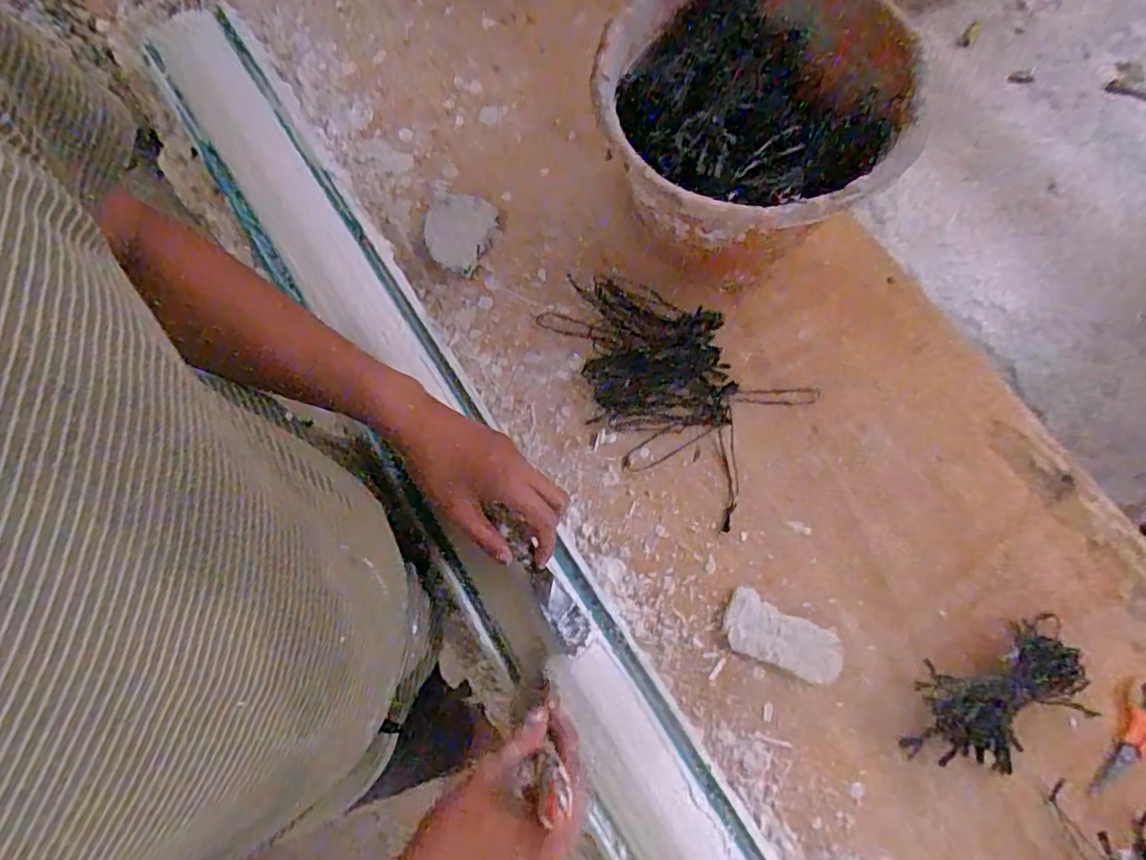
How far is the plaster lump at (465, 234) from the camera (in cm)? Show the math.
Endpoints: (461, 193), (461, 274)
Actual size ≈ 8.8 cm
Apparent size = 274 - 193 = 81 px
Focal length ≈ 630 px
Depth = focal length · actual size / apparent size = 630 · 8.8 / 81 = 68.4 cm
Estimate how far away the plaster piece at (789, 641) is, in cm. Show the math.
Endpoints: (724, 610), (842, 670)
Actual size ≈ 12.1 cm
Apparent size = √((842 - 724)² + (670 - 610)²) = 132 px
Depth = focal length · actual size / apparent size = 630 · 12.1 / 132 = 57.8 cm
